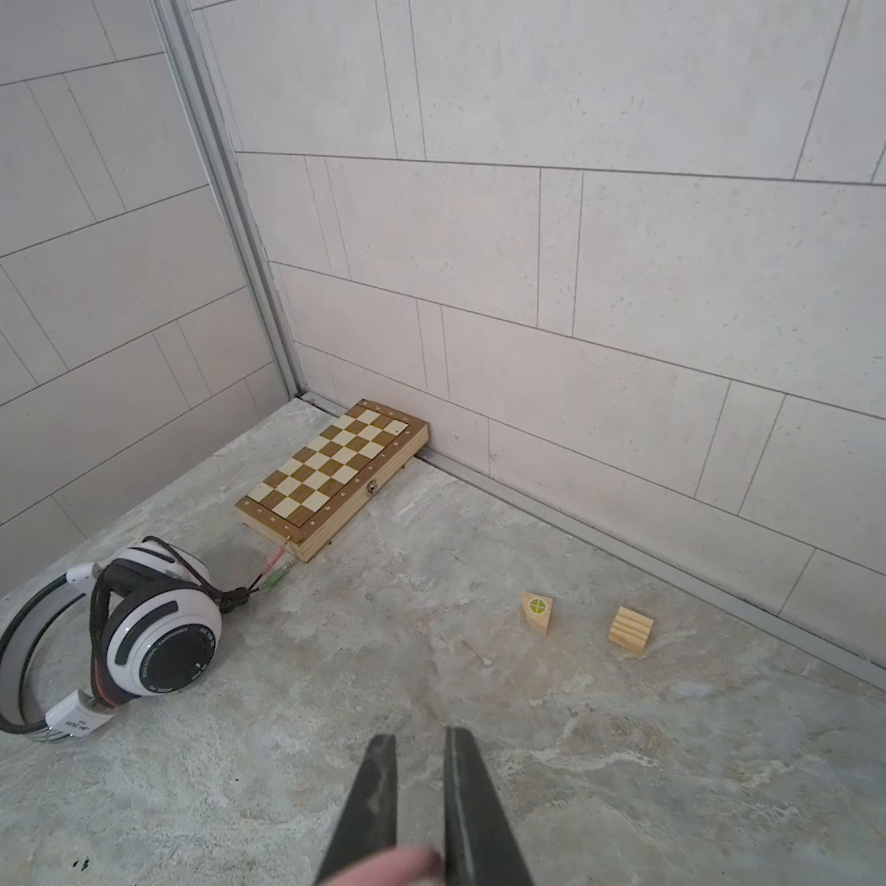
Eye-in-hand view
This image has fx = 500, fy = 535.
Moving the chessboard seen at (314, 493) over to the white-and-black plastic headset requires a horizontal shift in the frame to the left.
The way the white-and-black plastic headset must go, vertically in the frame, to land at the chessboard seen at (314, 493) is up.
